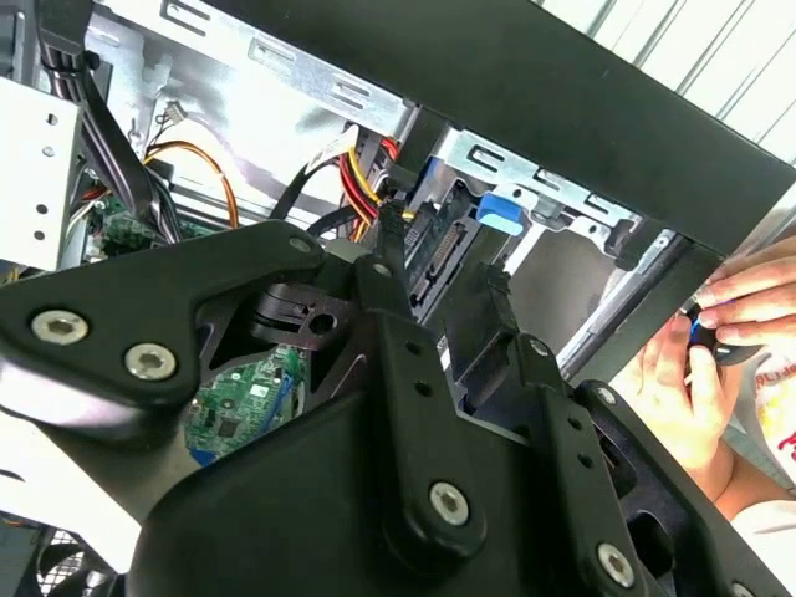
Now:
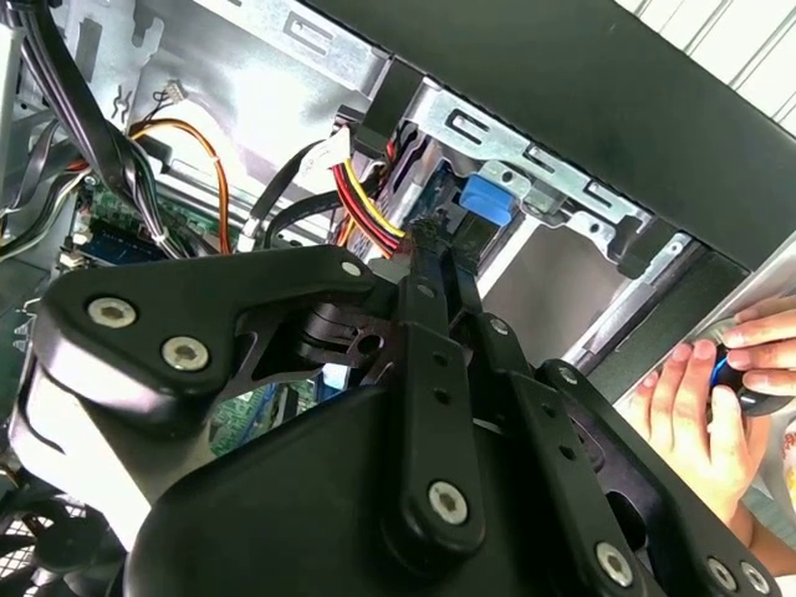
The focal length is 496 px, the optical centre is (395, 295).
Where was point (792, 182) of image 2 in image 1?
[757, 182]
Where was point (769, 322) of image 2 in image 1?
[735, 280]
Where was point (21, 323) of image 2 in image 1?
hidden
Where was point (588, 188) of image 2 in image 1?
[589, 200]
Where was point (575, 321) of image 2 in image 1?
[574, 305]
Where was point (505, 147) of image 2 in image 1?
[518, 172]
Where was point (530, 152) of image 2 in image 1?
[539, 174]
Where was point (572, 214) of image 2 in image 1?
[573, 218]
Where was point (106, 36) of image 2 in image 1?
[117, 74]
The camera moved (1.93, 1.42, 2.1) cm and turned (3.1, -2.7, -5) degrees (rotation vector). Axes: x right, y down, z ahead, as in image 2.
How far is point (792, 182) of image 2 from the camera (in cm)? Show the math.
Match in image 1: (757, 182)
Lens distortion: small
With the camera's turn undone = (757, 182) rotated by (-3.1, 2.7, 5) degrees = (798, 240)
Parallax in y = 240 - 182 = 58 px
Pixels from centre = 240 - 295 = -55 px
Depth = (focal length * move down - pixels from centre * move ahead) / parallax = (496 * 1.42 - (-55) * 2.1) / 58 = (704.32 - (-115.5)) / 58 = 819.82 / 58 = 14.1 cm
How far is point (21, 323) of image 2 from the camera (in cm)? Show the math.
Match in image 1: hidden, so can't triangulate
Estimated depth: about 31.4 cm
